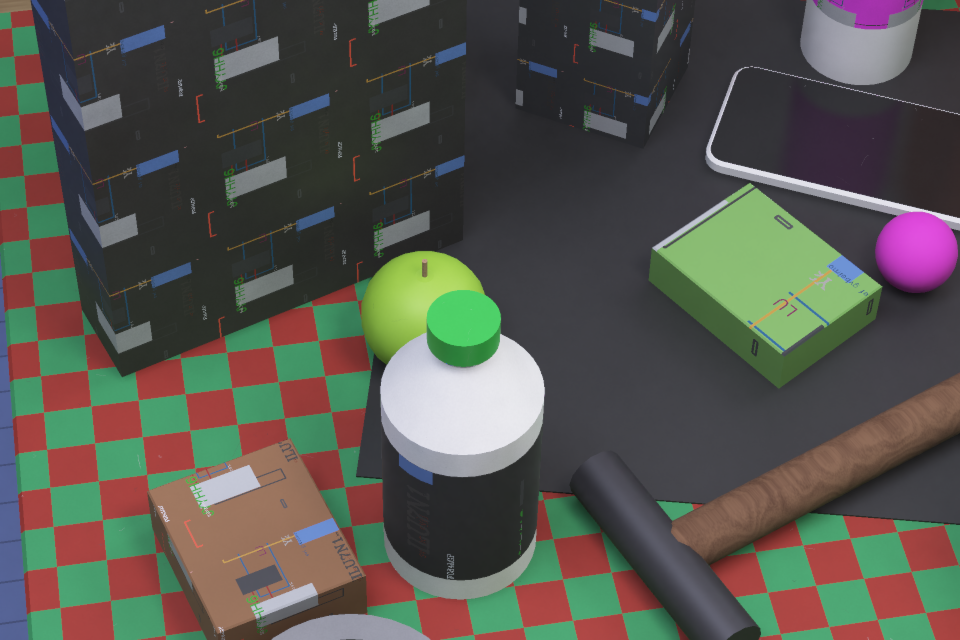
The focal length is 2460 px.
Input: Where along the depth axis is the box at (x=764, y=284), counting from the camera?
Output: around 1176mm
Input: Where along the depth axis is the ball at (x=916, y=252), counting from the camera?
Output: around 1179mm
Input: Where along the depth axis is the bottle at (x=461, y=452), counting from the camera?
Output: around 1007mm
Input: Where along the depth axis is point (x=370, y=400), counting from the camera?
Output: around 1159mm
Input: Where along the depth axis is point (x=507, y=617), counting from the camera?
Output: around 1083mm
Input: Where along the depth axis is point (x=876, y=174), counting from the camera?
Output: around 1248mm
Input: Give the depth of point (x=120, y=253) relative to the camera.
Output: around 1103mm
